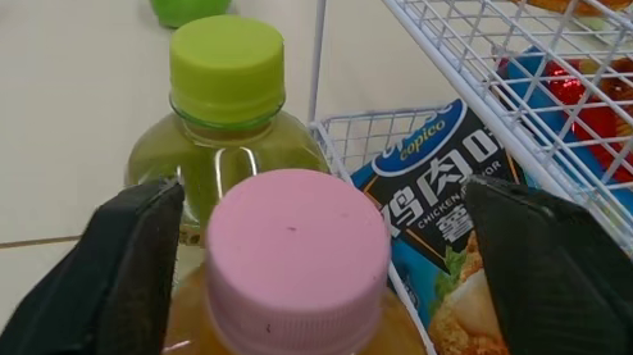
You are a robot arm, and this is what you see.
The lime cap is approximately 1.1 in in width.
